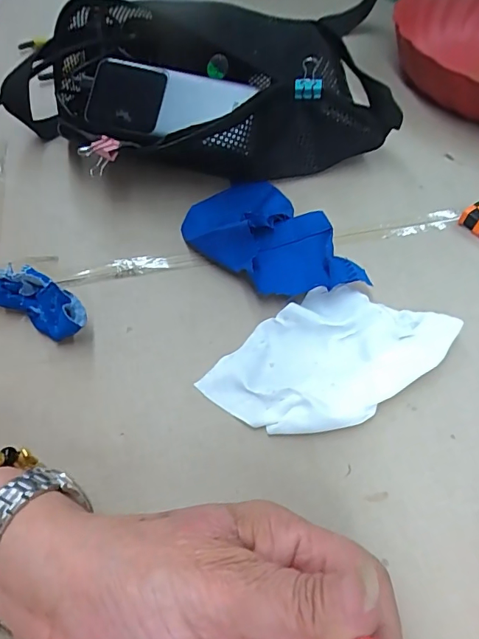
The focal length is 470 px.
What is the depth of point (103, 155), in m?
0.312
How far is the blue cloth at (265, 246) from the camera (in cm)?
31.2
